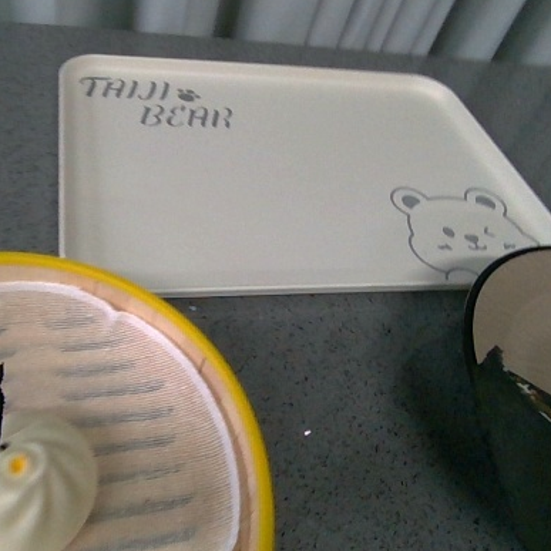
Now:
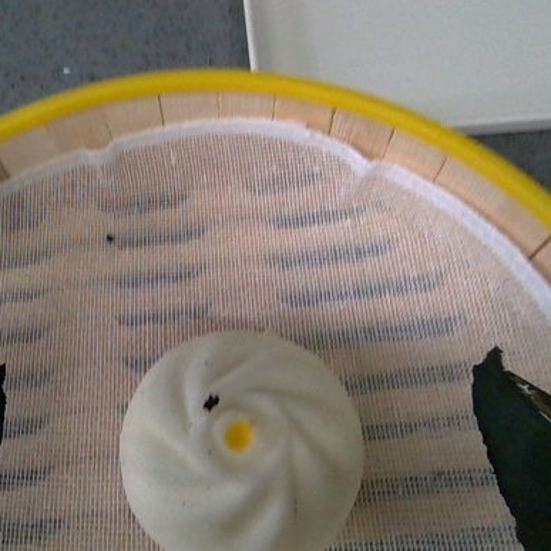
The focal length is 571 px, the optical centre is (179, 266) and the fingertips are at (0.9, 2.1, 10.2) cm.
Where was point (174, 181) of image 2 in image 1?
out of view
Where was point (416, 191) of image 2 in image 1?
[144, 331]
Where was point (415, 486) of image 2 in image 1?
[131, 509]
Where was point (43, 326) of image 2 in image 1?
out of view
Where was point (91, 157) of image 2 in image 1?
out of view
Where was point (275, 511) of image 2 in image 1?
[34, 510]
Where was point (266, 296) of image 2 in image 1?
[52, 395]
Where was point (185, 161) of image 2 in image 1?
[6, 307]
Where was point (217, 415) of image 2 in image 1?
[6, 454]
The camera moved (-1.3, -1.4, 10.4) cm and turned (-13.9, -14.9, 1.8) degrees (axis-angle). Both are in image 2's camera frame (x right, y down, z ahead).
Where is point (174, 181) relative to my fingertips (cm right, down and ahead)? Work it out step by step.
Match in image 1: out of view, so can't triangulate
Depth ~ 18.2 cm
Right of the camera = (x - centre x) * depth / focal length = (174 - 179) * 18.2 / 571 = -0.2 cm
Down from the camera = (y - centre y) * depth / focal length = (181 - 266) * 18.2 / 571 = -2.7 cm
Offset = (right, down, depth) - fingertips = (-0.2, -2.7, 18.2) - (0.9, 2.1, 10.2) = (-1.1, -4.8, 8.0) cm
Between the fingers? no
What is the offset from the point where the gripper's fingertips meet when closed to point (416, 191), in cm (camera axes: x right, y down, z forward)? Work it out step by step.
Match in image 1: (144, 331)
Lens distortion: small
Without the rotation = (144, 331) rotated by (13.9, 14.9, -1.8) degrees = (295, 190)
Shift in x = 295 - 416 = -121 px
Pixels from centre = 295 - 179 = 116 px
Depth = (focal length * move right - pixels from centre * move ahead) / shift = (571 * (-1.3) - 116 * 10.4) / (-121) = (-742.3 - 1206.4) / (-121) = -1948.7 / (-121) = 16.1 cm
Right of the camera = (x - centre x) * depth / focal length = (416 - 179) * 16.1 / 571 = 6.7 cm
Down from the camera = (y - centre y) * depth / focal length = (191 - 266) * 16.1 / 571 = -2.1 cm
Offset = (right, down, depth) - fingertips = (6.7, -2.1, 16.1) - (0.9, 2.1, 10.2) = (5.8, -4.2, 5.9) cm
Between the fingers? no
